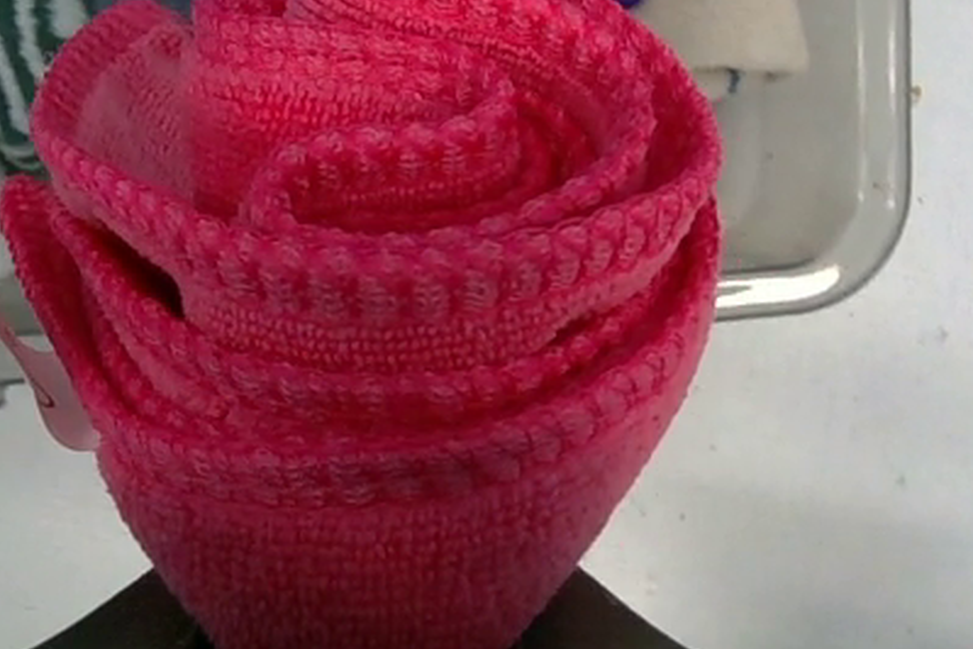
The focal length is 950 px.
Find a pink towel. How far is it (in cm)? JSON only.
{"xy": [367, 247], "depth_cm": 6.9}
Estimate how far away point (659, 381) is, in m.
0.078
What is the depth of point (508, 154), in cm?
8.5
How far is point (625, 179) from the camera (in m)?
0.082
